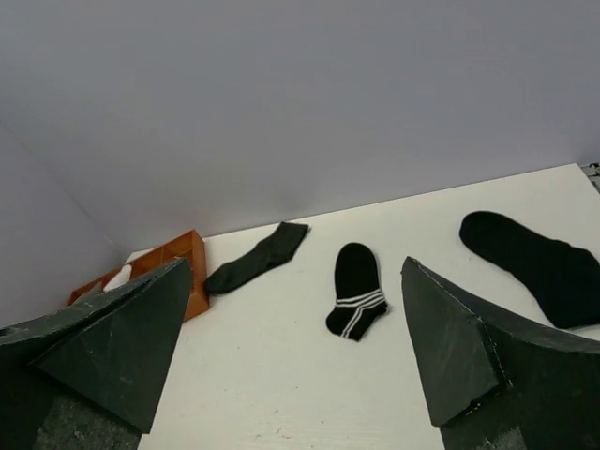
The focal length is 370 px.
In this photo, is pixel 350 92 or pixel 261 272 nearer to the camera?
pixel 350 92

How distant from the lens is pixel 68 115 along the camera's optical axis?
80.0cm

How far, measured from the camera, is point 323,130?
717 mm

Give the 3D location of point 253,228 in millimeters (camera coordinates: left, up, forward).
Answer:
(134, -13, 914)

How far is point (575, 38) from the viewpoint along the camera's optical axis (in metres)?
0.547

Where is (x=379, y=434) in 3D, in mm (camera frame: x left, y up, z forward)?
(-86, -254, 439)

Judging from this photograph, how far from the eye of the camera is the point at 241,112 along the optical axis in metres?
0.723

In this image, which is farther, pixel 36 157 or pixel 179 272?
pixel 36 157

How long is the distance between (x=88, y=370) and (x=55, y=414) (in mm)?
11

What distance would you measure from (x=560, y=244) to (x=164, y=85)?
734mm

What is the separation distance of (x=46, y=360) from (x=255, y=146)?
72.7 centimetres

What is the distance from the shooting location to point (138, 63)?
2.268 feet

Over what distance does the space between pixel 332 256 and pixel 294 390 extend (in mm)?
270

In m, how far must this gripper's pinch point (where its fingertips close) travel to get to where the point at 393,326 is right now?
0.441

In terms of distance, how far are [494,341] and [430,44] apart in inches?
24.32

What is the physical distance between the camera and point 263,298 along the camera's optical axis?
0.702 metres

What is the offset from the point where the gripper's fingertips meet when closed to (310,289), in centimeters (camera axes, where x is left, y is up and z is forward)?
(-1.1, -10.2, 52.4)

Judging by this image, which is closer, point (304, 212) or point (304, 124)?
point (304, 124)

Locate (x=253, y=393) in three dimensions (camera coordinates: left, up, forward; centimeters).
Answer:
(8.1, -25.5, 54.9)

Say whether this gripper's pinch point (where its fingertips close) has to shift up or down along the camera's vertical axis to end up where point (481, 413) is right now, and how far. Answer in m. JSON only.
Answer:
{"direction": "down", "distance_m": 0.023}

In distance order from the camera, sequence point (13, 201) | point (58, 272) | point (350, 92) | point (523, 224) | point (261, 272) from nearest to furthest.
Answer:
point (523, 224) → point (350, 92) → point (261, 272) → point (13, 201) → point (58, 272)

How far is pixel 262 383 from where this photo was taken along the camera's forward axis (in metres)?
0.556

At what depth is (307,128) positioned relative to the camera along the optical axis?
0.721m

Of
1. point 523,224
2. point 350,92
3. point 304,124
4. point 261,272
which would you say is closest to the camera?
point 523,224

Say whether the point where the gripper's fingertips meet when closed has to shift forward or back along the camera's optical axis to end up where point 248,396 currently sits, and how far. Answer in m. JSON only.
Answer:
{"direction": "forward", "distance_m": 0.400}

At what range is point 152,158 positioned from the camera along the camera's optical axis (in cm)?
83.7

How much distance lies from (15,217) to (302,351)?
752 millimetres
